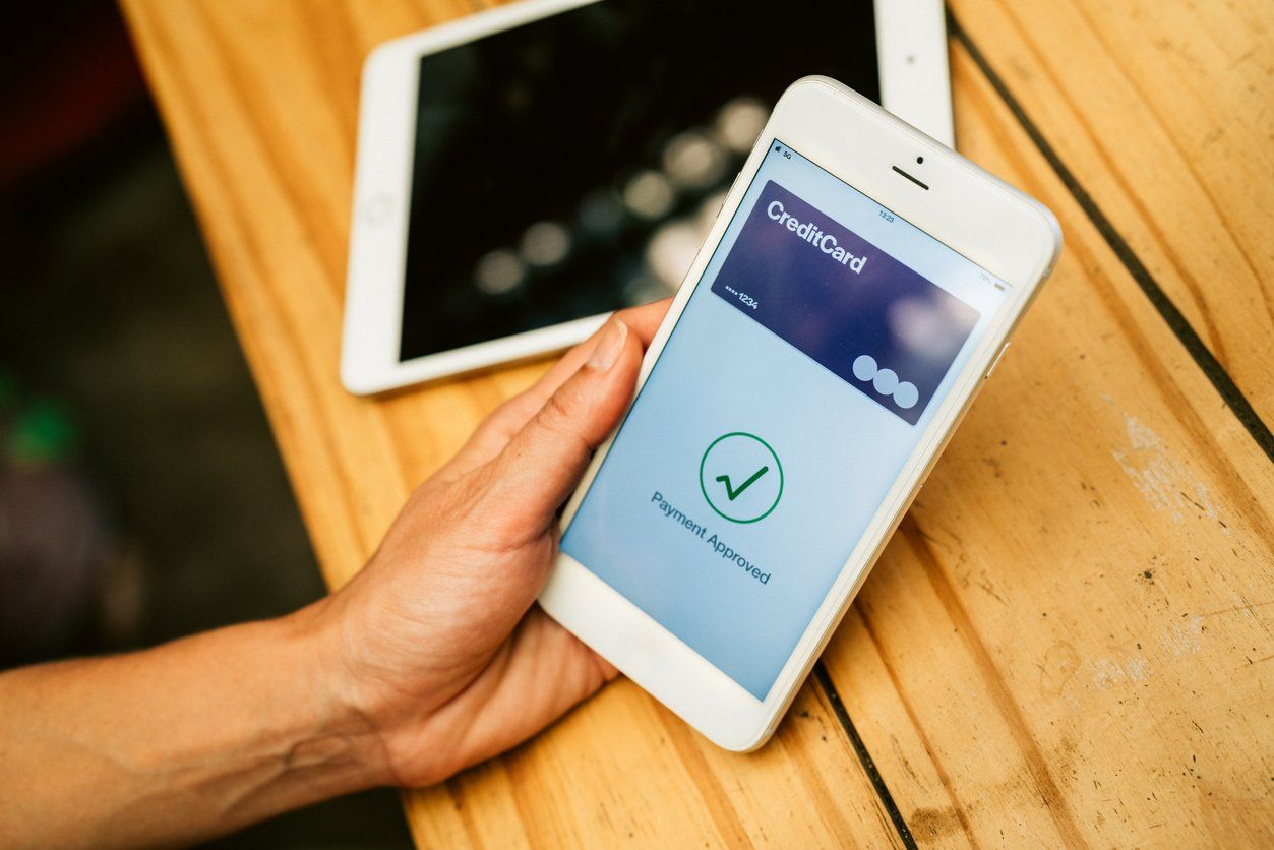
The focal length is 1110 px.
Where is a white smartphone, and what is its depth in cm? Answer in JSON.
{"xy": [795, 408], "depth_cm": 27.4}
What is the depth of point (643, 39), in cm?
34.1
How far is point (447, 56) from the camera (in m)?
0.374
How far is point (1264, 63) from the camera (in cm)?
29.1
